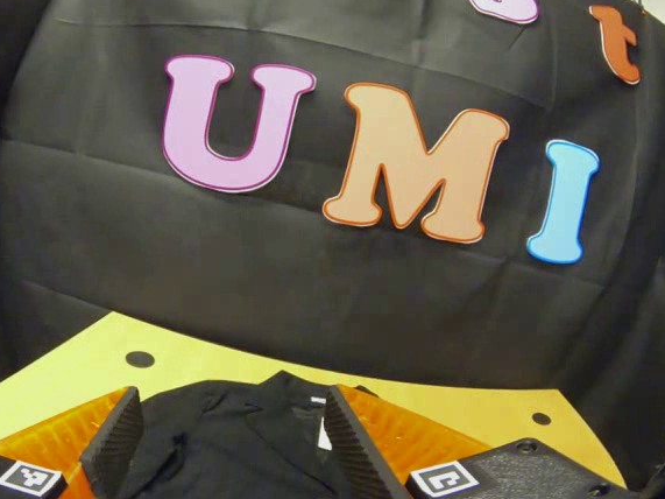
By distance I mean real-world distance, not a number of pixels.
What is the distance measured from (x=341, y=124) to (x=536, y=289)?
608 mm

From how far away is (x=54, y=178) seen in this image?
2.021 feet

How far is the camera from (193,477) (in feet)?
1.10

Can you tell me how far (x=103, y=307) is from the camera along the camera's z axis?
69.5 centimetres

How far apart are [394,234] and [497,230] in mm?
235

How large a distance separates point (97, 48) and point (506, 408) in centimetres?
130.6

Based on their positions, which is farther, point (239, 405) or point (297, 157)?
point (297, 157)

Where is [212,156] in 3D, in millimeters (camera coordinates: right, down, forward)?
(-227, -203, 661)

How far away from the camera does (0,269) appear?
2.065 feet

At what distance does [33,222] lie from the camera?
24.50 inches

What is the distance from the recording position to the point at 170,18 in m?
0.59

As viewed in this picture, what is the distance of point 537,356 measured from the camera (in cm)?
83.2

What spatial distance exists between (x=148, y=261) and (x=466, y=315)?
2.273ft

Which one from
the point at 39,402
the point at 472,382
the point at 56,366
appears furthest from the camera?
the point at 472,382

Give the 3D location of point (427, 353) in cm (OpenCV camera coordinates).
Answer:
(22.4, 26.3, 78.5)

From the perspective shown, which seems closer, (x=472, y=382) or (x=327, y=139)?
(x=327, y=139)

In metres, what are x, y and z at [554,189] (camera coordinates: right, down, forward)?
(0.510, -0.130, 0.709)

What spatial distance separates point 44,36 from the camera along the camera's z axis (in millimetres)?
535

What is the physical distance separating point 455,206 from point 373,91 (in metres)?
0.30

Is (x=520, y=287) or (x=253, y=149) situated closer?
(x=253, y=149)

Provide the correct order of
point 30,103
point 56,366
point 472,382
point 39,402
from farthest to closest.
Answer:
point 472,382 → point 30,103 → point 56,366 → point 39,402

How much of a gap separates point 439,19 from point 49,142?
0.92 m

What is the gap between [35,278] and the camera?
652mm
